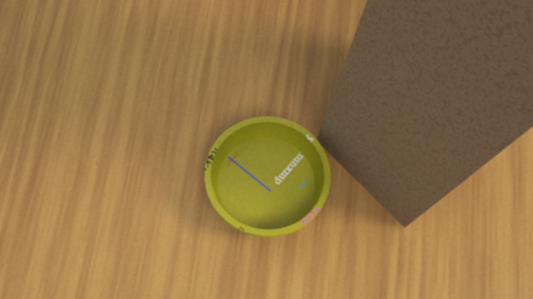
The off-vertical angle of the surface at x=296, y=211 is 90°.
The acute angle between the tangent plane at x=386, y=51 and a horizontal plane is 90°.
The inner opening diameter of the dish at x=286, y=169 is 5.6cm.
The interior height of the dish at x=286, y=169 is 1.3cm.
